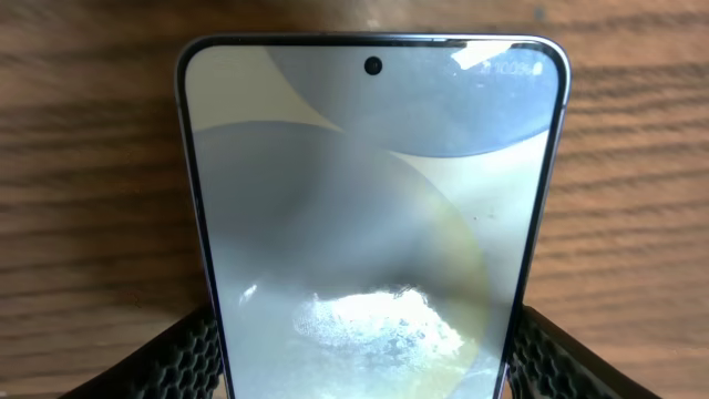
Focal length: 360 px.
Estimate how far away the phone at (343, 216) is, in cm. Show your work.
True span: about 7.3 cm
Edges: (196, 216), (540, 216)
Span in the image = 540 - 196 = 344 px
Distance = focal length * true span / span in the image = 360 * 7.3 / 344 = 7.6 cm
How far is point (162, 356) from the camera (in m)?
0.070
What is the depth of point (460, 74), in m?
0.067
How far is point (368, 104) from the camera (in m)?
0.067
